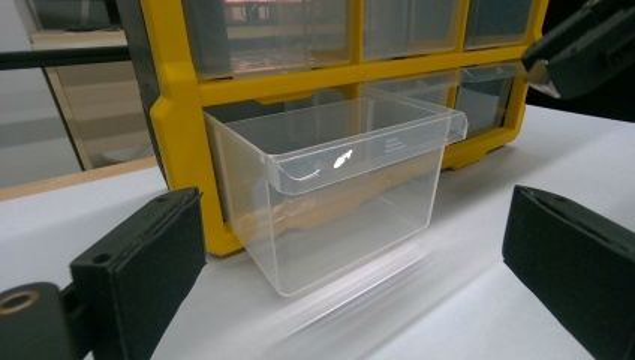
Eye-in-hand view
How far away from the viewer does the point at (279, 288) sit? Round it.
17 centimeters.

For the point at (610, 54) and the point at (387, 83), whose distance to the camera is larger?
The point at (387, 83).

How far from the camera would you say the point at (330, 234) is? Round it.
17 centimeters.

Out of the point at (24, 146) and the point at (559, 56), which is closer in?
The point at (559, 56).

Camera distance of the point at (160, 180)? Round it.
35 centimeters.

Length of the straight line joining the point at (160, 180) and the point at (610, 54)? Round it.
37 centimeters.

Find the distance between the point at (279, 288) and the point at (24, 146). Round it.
128 centimeters.

